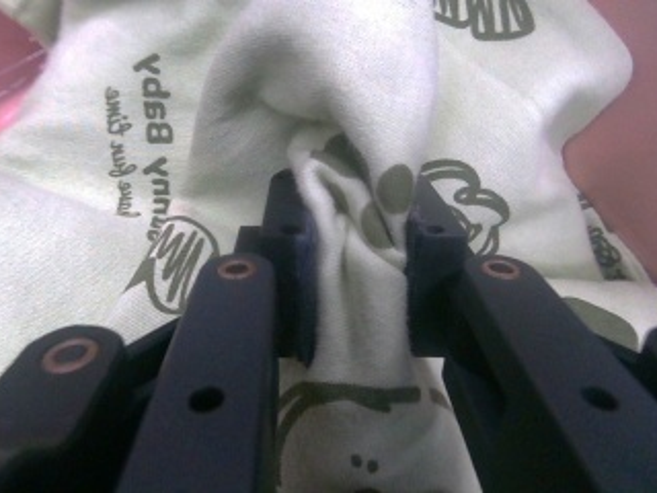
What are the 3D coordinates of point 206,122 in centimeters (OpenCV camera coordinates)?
(-2.9, -2.9, 10.4)

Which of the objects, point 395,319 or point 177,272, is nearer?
point 395,319

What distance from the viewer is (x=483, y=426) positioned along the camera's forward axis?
2.86 inches

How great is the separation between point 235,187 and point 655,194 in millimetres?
112

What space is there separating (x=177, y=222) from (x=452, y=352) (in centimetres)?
7.6

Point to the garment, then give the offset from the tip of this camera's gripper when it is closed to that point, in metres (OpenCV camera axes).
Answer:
(362,93), offset (0.006, -0.026, -0.017)

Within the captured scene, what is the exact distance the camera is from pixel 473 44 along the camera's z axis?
0.119m

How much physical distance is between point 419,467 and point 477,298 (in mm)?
39

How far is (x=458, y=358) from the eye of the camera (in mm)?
85

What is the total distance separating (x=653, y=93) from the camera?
0.106 metres

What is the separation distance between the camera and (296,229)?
0.287ft

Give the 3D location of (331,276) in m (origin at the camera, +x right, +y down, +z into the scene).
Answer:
(0.001, 0.006, 0.092)

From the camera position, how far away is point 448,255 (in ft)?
0.282

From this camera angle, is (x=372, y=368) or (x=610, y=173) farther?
(x=610, y=173)

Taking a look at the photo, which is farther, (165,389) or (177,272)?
(177,272)

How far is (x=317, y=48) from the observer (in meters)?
0.091

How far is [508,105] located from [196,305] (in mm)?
94

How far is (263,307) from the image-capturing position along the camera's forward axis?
0.070m
